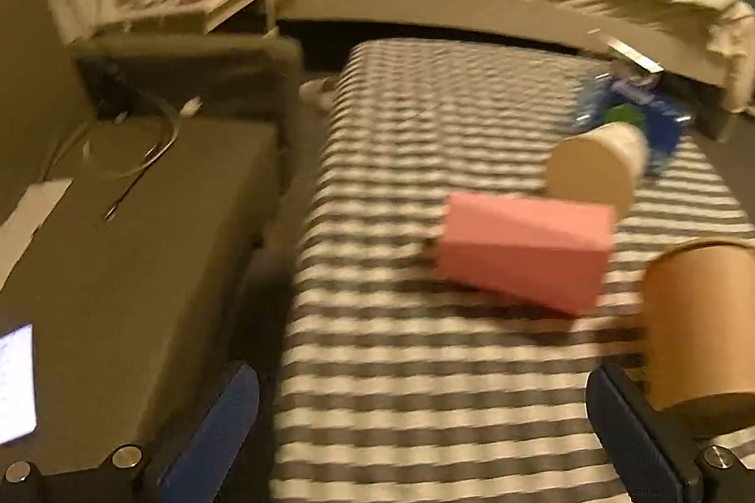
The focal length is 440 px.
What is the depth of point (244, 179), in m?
0.664
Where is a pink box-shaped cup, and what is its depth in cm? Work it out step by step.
Position in the image: (545, 252)
Edge pixels: (443, 229), (607, 264)
Size in the image = sqrt((607 - 443)^2 + (264 - 229)^2) = 168 px
Actual size: about 9.1 cm
Depth = focal length * actual size / size in the image = 440 * 9.1 / 168 = 23.8 cm
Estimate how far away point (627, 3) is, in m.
1.181
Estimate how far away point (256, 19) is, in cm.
119.7
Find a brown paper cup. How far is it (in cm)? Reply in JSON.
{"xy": [710, 363], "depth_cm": 16.5}
